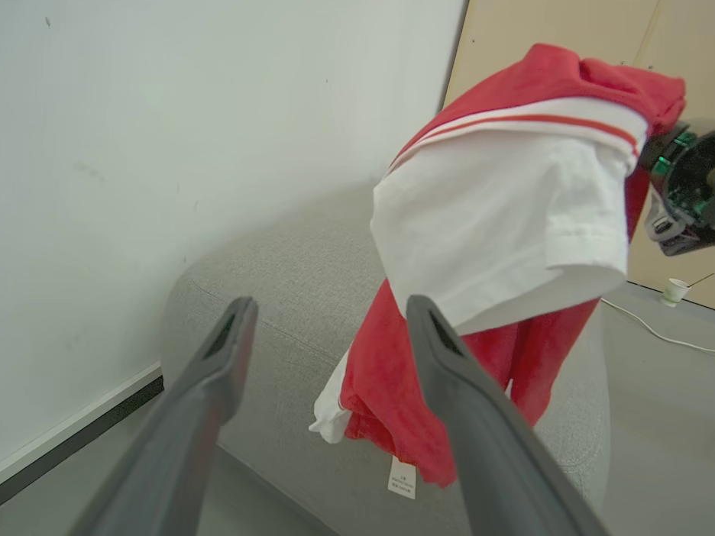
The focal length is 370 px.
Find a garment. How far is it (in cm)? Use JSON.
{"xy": [507, 202], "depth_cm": 16.2}
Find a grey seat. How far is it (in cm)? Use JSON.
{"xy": [303, 263], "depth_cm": 53.3}
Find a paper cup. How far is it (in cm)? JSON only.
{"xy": [674, 300], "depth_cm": 114.5}
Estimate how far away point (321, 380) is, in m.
0.401
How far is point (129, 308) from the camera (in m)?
0.597
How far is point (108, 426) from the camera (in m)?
0.634
